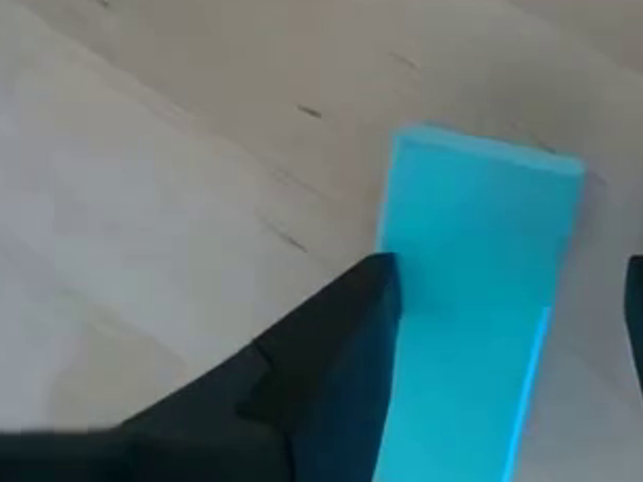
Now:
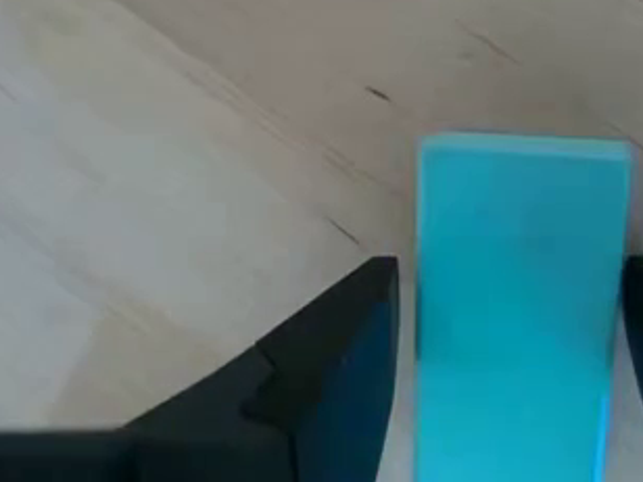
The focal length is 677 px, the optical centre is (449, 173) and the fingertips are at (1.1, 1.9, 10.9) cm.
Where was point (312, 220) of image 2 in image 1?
[263, 232]
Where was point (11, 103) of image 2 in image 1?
out of view
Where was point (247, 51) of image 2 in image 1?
[200, 83]
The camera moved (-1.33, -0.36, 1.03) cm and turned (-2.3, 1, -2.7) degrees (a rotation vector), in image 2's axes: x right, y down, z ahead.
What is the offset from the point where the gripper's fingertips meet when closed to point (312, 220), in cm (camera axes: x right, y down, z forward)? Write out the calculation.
Match in image 1: (263, 232)
Lens distortion: small
With the camera's turn undone = (263, 232) rotated by (2.3, -1, 2.7) degrees = (249, 196)
Disparity in x = 249 − 312 = -63 px
Pixels from centre = 249 − 449 = -200 px
Depth = (focal length × move right − pixels from centre × move ahead) ÷ disparity = (677 × (-1.33) − (-200) × 1.03) ÷ (-63) = (-900.41 − (-206)) ÷ (-63) = -694.41 ÷ (-63) = 11.0 cm
Right of the camera = (x − centre x) × depth ÷ focal length = (312 − 449) × 11.0 ÷ 677 = -2.2 cm
Down from the camera = (y − centre y) × depth ÷ focal length = (220 − 173) × 11.0 ÷ 677 = 0.8 cm
From the fingertips = (right, down, depth) − fingertips = (-2.2, 0.8, 11.0) − (1.1, 1.9, 10.9) = (-3.3, -1.1, 0.1) cm
If I closed now, would that point be between the fingertips? maybe
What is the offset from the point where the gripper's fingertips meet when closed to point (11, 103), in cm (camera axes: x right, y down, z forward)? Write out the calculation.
Match in image 1: out of view, so can't triangulate
Estimated depth ≈ 11.7 cm
Right of the camera = (x − centre x) × depth ÷ focal length = (11 − 449) × 11.7 ÷ 677 = -7.6 cm
Down from the camera = (y − centre y) × depth ÷ focal length = (103 − 173) × 11.7 ÷ 677 = -1.2 cm
From the fingertips = (right, down, depth) − fingertips = (-7.6, -1.2, 11.7) − (1.1, 1.9, 10.9) = (-8.7, -3.1, 0.8) cm
If I closed now, would that point be between the fingertips? no
